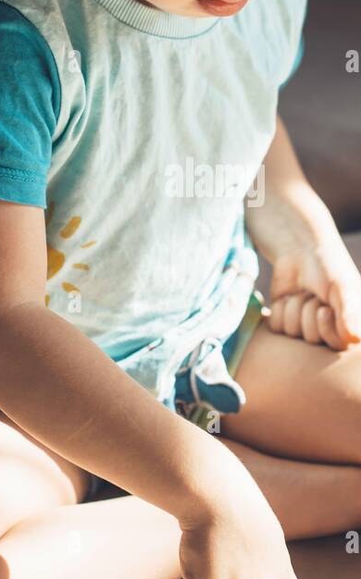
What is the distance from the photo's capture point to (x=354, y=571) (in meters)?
0.85

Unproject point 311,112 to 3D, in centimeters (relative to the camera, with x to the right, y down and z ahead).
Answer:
(15, -20, 136)

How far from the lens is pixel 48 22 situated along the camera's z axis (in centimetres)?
78

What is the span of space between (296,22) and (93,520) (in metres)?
0.44

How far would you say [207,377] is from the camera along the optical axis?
93 cm

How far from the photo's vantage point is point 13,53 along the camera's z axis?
0.76 metres

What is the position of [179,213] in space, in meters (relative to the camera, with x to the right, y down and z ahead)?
(0.00, -0.06, 0.89)

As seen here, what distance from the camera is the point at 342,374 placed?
3.06 ft

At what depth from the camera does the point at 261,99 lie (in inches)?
37.4

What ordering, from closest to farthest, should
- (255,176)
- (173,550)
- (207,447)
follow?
(207,447), (173,550), (255,176)

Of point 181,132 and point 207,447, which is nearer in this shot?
point 207,447

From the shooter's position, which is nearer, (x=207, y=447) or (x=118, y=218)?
(x=207, y=447)

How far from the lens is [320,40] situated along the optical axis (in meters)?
1.55

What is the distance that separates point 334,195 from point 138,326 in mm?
428

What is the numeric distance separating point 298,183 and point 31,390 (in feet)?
1.33

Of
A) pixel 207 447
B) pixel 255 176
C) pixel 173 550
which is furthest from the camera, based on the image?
pixel 255 176

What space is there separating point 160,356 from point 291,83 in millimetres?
609

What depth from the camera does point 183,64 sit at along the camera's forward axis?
0.87m

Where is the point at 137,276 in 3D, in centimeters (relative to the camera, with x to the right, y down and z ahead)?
(-3, -1, 89)

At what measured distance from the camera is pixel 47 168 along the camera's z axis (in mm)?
780

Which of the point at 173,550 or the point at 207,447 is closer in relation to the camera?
the point at 207,447

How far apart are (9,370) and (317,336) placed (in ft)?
1.07

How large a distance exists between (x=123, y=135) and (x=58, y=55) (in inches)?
3.4
